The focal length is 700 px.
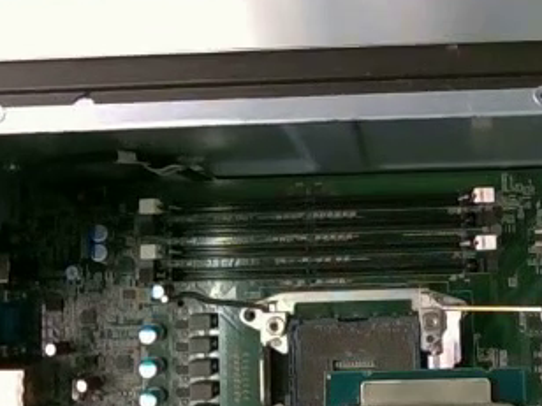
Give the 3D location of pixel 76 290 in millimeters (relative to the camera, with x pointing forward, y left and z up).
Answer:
(339, 88, -41)

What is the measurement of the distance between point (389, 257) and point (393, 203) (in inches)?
0.98

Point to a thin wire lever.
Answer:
(502, 310)

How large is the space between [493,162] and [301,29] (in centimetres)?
11.9

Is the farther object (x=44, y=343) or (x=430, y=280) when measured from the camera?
(x=44, y=343)

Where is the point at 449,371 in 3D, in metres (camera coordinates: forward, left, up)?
(0.161, -0.042, -0.040)

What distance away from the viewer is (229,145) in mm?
289

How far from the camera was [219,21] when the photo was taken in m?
0.355

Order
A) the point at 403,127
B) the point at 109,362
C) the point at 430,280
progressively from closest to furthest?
1. the point at 403,127
2. the point at 430,280
3. the point at 109,362

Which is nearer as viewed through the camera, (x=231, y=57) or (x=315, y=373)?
(x=231, y=57)

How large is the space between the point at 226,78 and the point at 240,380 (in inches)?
7.12

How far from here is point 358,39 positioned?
341mm

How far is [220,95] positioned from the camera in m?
0.178

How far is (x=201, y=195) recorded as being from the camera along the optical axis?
0.332 meters

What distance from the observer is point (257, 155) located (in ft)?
0.985

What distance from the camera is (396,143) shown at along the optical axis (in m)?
0.253

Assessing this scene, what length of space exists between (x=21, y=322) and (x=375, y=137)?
0.635ft

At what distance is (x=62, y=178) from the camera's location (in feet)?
1.063
